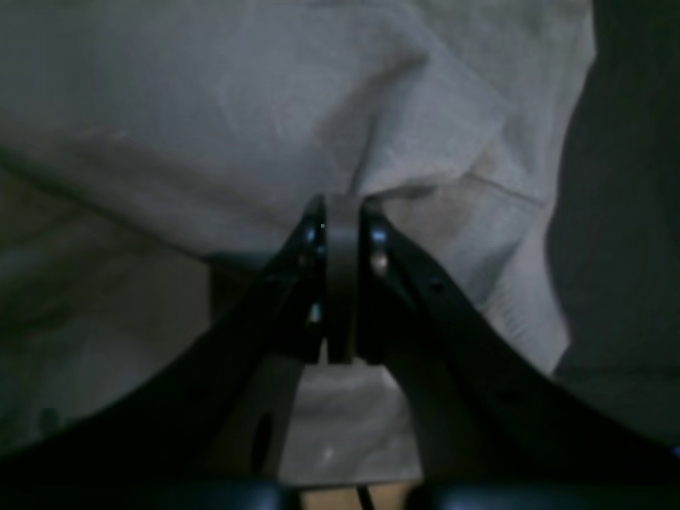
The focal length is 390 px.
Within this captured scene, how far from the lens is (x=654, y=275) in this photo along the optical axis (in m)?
0.20

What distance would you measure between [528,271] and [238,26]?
15.6cm

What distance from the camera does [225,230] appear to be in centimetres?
14.4

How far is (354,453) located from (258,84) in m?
0.16

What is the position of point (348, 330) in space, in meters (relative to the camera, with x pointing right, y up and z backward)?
(0.002, -0.018, -0.093)

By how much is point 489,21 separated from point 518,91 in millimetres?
30

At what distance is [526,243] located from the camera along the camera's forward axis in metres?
0.17

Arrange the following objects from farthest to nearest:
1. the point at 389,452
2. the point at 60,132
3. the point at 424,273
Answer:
the point at 389,452 → the point at 60,132 → the point at 424,273

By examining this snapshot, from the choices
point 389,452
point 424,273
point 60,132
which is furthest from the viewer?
point 389,452

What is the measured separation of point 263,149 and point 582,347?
18.3cm

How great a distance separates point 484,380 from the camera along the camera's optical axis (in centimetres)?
5.8

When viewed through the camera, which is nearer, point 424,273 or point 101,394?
point 424,273

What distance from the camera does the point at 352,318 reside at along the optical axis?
3.64 inches

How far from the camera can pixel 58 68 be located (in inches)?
5.05

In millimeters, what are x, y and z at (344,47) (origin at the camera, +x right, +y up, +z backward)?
(2, 75, -140)

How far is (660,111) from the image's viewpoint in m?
0.18

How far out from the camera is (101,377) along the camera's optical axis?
0.489 feet

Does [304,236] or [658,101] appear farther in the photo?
[658,101]

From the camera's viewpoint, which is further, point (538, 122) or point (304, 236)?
point (538, 122)

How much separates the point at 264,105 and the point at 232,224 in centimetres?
4.5

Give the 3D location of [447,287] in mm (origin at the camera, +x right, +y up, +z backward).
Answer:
(22, -7, -78)

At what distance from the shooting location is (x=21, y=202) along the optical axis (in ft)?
0.44

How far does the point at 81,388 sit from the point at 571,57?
0.24m
